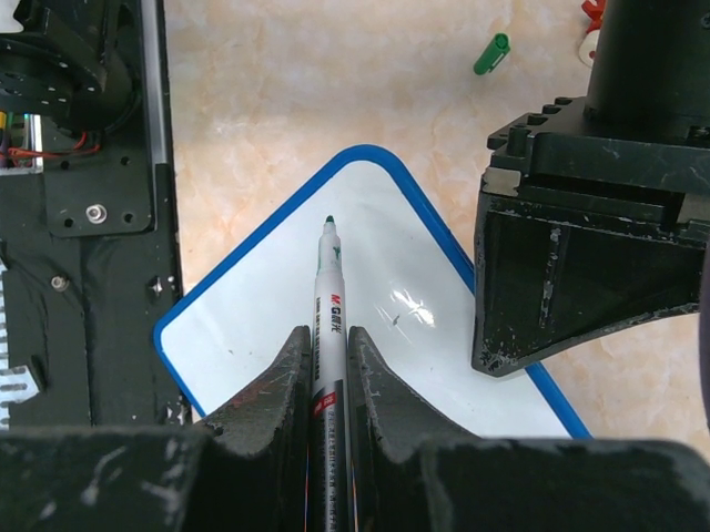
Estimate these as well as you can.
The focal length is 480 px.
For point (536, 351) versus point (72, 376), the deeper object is point (72, 376).
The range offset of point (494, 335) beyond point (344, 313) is 0.04 meters.
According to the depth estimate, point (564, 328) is 0.16 meters from the camera.
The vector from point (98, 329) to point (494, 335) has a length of 0.27 meters.
